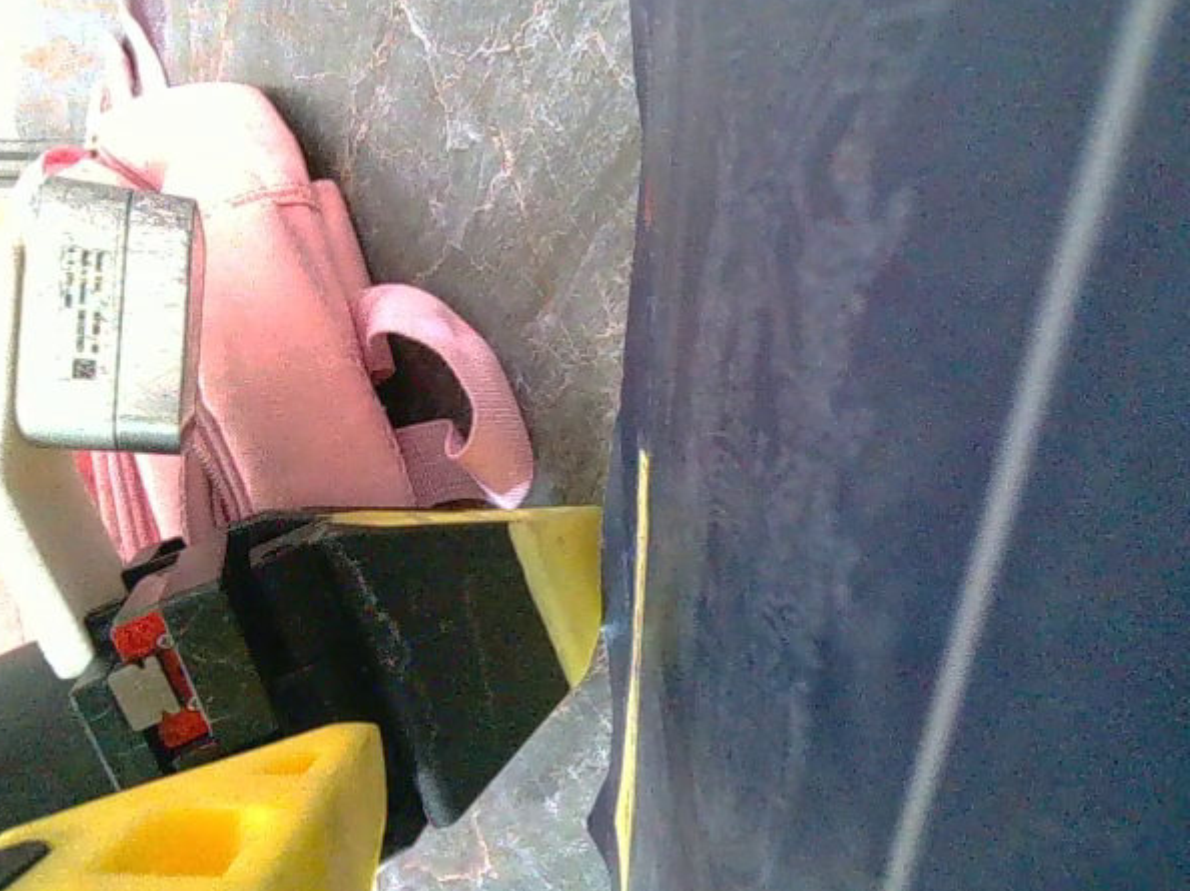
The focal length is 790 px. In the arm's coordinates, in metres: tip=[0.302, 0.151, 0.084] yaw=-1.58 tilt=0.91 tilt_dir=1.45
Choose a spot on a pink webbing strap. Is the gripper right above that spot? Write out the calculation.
Pink webbing strap: at (493, 481)
Going straight down, the gripper lands at: (875, 587)
Gap right in the image ≈ -0.094 m
Gap up in the image ≈ -0.007 m (measured in the arm's xy plane; from this camera angle, the point appears above the landing spot)
Image right, in the arm's axes = (cos(yaw), sin(yaw)) = (cos(-1.58), sin(-1.58)) = (-0.009, -1.000)
Image up, in the arm's axes = (-sin(yaw), cos(yaw)) = (1.000, -0.009)
Move = gap right * image right + gap up * image up = -0.094 * (-0.009, -1.000) + (-0.007) * (1.000, -0.009) = (-0.006, 0.094) m
New position = tip + move = (0.302, 0.151) + (-0.006, 0.094) = (0.296, 0.245) m
Distance to move = sqrt((-0.006)^2 + 0.094^2) = 0.094 m
Lined up (within 0.02 m)? 0.094 >= 0.02, so no
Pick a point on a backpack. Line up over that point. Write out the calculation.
Backpack: at (293, 433)
Going straight down, the gripper lands at: (875, 587)
Gap right in the image ≈ -0.134 m
Gap up in the image ≈ 0.003 m
Image right, in the arm's axes = (cos(yaw), sin(yaw)) = (cos(-1.58), sin(-1.58)) = (-0.009, -1.000)
Image up, in the arm's axes = (-sin(yaw), cos(yaw)) = (1.000, -0.009)
Move = gap right * image right + gap up * image up = -0.134 * (-0.009, -1.000) + 0.003 * (1.000, -0.009) = (0.004, 0.134) m
New position = tip + move = (0.302, 0.151) + (0.004, 0.134) = (0.306, 0.285) m
Distance to move = sqrt(0.004^2 + 0.134^2) = 0.134 m
Lined up to begin with (within 0.02 m)? 0.134 >= 0.02, so no
